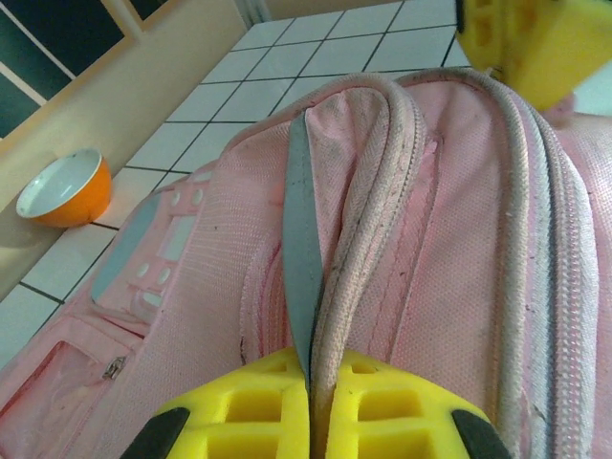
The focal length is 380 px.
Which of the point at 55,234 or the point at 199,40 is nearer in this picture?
the point at 55,234

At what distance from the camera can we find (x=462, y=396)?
77 millimetres

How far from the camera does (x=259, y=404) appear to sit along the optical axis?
0.231 ft

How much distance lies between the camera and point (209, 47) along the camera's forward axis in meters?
0.697

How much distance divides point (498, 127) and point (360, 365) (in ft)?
0.255

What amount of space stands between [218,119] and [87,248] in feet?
0.803

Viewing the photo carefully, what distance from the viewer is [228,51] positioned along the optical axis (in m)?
0.711

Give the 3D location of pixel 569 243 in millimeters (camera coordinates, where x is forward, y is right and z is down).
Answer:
(84, 59, 3)

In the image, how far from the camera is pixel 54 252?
1.536 ft

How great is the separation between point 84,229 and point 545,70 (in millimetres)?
508

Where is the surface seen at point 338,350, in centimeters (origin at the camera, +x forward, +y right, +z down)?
(7.7, 0.7, 2.4)

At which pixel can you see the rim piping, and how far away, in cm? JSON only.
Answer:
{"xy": [359, 239], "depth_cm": 8.7}

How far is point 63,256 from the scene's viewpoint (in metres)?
0.457

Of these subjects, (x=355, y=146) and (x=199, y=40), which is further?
(x=199, y=40)

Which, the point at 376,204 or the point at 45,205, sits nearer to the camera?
the point at 376,204

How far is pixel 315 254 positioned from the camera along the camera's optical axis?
9.5 centimetres

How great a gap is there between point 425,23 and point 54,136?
0.525 m

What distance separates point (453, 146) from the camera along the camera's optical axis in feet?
0.365
